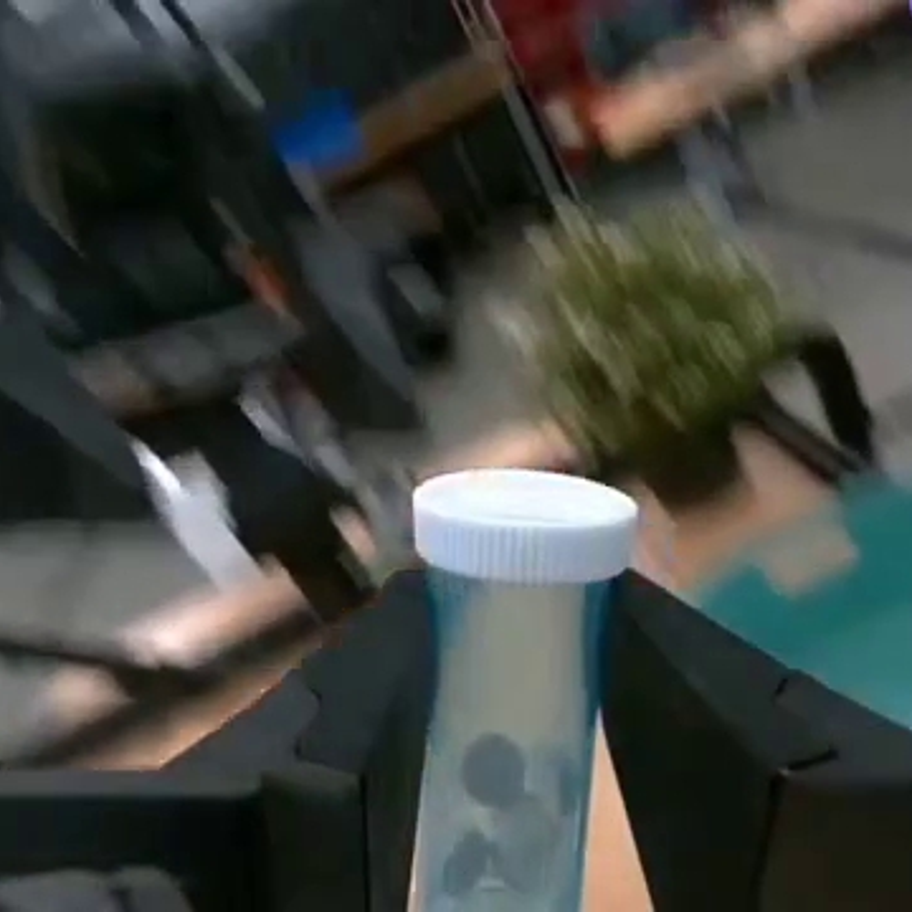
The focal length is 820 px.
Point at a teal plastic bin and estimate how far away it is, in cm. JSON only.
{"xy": [910, 596], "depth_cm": 41.1}
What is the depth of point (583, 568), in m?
0.085
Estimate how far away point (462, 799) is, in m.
0.091
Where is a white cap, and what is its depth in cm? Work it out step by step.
Location: (510, 523)
Endpoints: (414, 517), (634, 536)
Span in the image = sqrt((634 - 414)^2 + (536 - 517)^2) = 221 px
Real span ≈ 2.4 cm
Distance = focal length * real span / span in the image = 820 * 2.4 / 221 = 8.9 cm
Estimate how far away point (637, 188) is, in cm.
383.9
